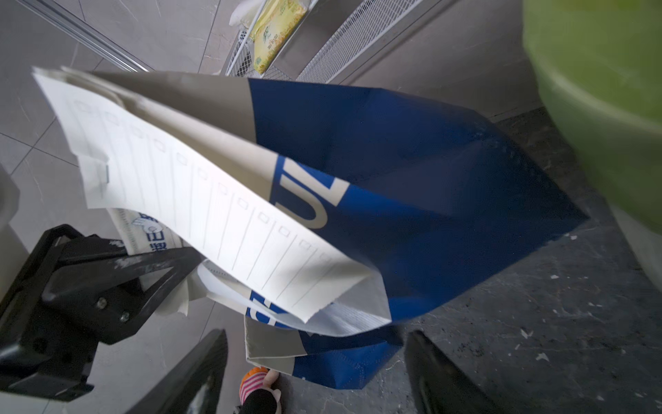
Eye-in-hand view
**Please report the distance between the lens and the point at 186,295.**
7.8 in

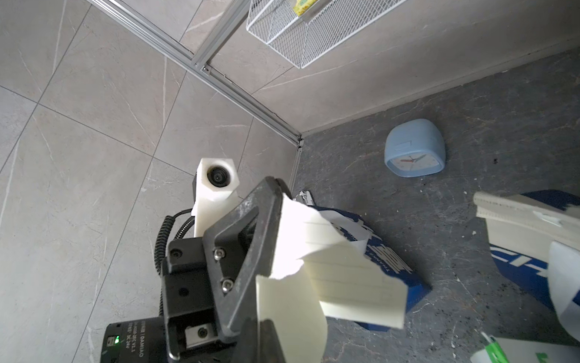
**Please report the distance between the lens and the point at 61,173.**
19.8 in

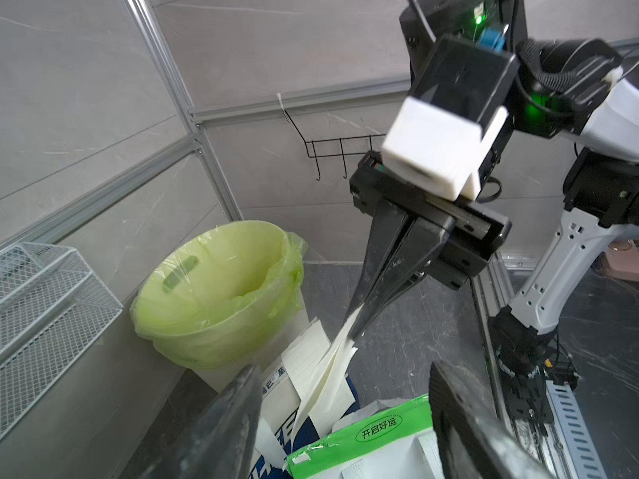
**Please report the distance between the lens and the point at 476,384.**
20.3 in

